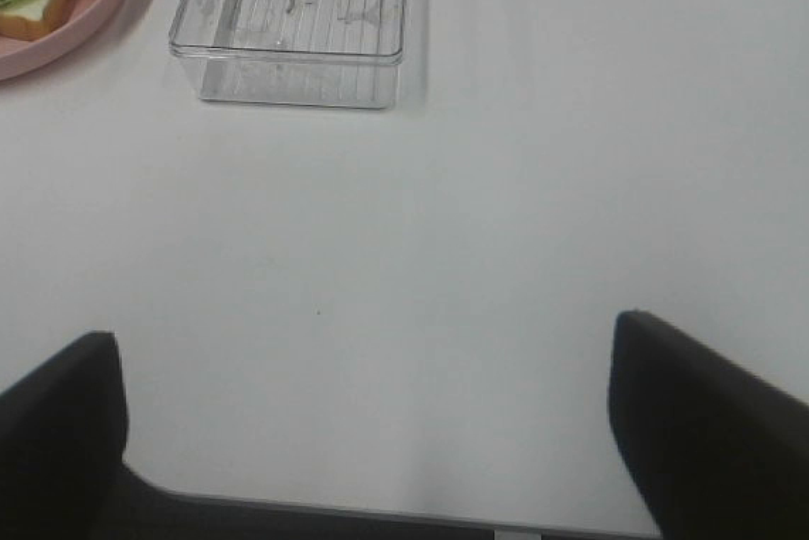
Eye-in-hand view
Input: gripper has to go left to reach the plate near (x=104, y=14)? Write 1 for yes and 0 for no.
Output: 1
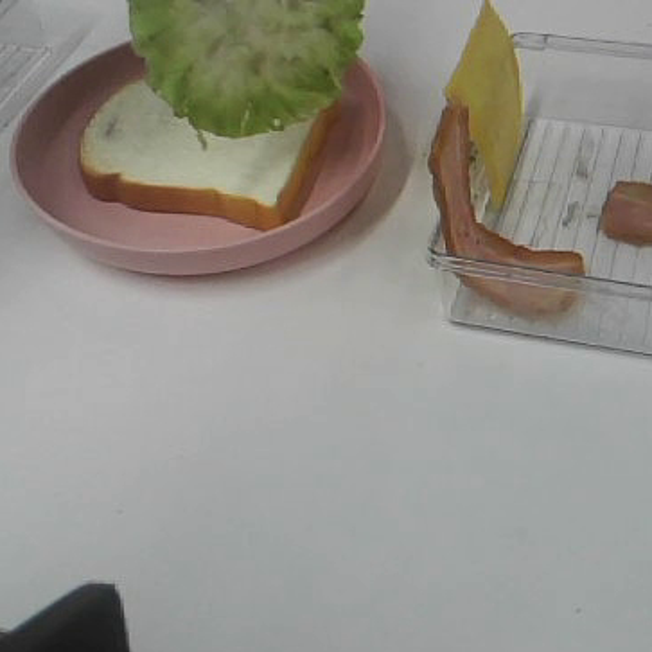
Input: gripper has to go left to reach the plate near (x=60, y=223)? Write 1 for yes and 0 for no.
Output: 1
